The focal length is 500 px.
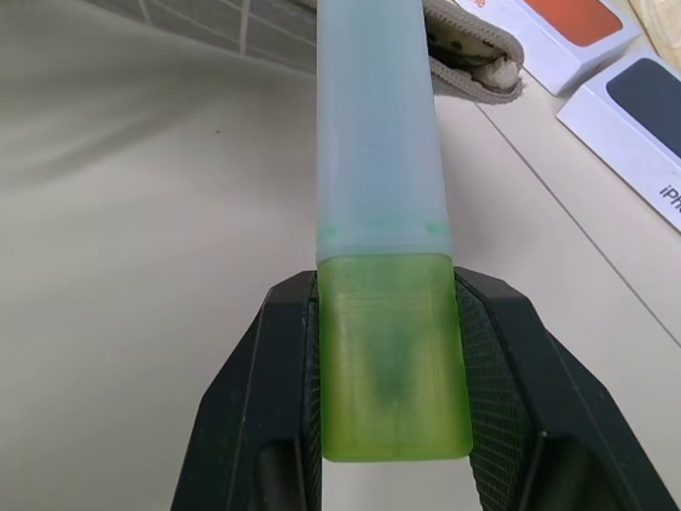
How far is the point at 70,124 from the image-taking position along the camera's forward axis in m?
0.181

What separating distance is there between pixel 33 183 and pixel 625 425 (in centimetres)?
18.0

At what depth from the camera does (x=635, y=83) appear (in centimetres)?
29.0

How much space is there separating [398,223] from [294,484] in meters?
0.047

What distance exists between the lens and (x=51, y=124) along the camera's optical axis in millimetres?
179

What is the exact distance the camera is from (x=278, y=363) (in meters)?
0.067

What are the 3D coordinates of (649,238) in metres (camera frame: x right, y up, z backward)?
(0.164, 0.009, -0.264)

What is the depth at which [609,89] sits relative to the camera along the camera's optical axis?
278mm

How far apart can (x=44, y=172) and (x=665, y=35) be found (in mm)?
393

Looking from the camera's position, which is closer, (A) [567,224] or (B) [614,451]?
(B) [614,451]

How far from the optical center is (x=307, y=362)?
0.069 meters

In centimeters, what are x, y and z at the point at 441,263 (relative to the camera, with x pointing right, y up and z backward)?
(1.8, -0.1, -8.7)

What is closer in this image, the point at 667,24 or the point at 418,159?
the point at 418,159

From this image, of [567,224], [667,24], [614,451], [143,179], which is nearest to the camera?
[614,451]

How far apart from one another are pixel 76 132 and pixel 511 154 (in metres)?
0.208

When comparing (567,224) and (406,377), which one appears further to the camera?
(567,224)

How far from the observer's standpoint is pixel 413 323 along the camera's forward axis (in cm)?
8.2

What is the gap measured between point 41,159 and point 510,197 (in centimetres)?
20.4

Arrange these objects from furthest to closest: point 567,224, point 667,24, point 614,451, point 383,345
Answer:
point 667,24
point 567,224
point 383,345
point 614,451

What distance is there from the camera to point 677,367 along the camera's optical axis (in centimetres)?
22.4

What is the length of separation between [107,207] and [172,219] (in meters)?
0.022

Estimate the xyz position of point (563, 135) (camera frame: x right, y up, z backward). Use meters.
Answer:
(0.129, 0.069, -0.286)

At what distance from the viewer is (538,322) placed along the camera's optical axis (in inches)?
2.87
